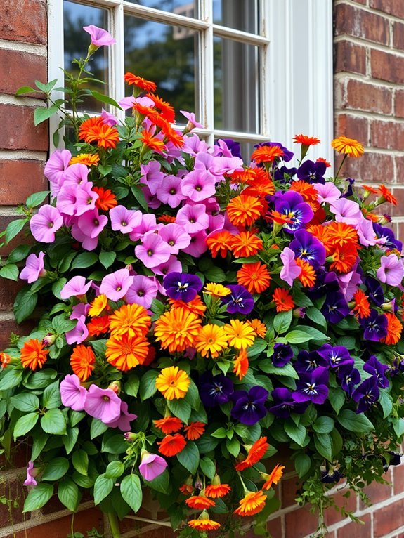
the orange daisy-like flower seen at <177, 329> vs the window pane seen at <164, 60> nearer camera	orange daisy-like flower
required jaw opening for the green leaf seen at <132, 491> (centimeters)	3
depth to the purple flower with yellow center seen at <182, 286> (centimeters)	142
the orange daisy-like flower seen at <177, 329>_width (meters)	0.06
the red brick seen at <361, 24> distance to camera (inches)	82
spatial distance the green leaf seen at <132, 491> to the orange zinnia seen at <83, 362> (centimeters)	19
